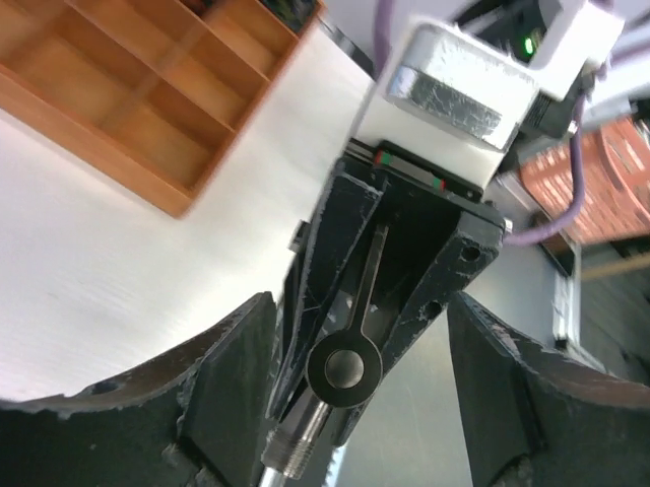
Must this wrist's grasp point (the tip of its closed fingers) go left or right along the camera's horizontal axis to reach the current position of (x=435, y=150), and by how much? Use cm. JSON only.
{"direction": "right", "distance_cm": 3.2}

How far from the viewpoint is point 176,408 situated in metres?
0.071

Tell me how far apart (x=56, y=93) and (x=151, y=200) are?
11.6cm

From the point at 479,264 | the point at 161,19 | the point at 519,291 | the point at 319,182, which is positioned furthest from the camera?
the point at 519,291

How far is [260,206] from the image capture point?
48.8 cm

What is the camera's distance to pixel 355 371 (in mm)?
168

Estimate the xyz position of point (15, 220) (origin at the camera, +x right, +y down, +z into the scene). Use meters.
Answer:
(-0.236, -0.018, 0.358)

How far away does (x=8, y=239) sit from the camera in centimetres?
35.3

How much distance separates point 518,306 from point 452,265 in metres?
0.616

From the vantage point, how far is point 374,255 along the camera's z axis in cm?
18.2

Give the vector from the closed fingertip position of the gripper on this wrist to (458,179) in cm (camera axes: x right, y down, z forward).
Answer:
(4.3, -4.6, 2.9)

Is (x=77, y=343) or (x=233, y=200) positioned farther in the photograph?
(x=233, y=200)

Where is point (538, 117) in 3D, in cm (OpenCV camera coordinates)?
(6.7, -3.9, 13.1)

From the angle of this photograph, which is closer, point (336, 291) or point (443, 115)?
point (443, 115)

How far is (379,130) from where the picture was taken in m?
0.177

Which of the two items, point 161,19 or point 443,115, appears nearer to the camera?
point 443,115

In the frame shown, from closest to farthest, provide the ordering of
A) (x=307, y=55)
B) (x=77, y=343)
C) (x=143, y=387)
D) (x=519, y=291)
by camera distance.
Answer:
(x=143, y=387) < (x=77, y=343) < (x=307, y=55) < (x=519, y=291)

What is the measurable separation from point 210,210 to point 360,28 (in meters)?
0.423

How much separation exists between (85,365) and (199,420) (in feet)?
1.070

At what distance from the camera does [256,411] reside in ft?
0.392

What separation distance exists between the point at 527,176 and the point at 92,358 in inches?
30.48

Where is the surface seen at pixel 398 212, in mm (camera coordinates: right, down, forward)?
(31, -13, 182)

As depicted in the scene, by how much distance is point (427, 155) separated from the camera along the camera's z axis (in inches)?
6.98

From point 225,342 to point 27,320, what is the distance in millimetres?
316

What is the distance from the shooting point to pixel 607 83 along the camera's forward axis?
12.29 inches

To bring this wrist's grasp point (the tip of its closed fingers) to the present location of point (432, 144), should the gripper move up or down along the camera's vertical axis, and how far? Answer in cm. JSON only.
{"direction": "up", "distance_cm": 5.9}

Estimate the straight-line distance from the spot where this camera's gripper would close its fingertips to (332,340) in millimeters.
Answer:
30
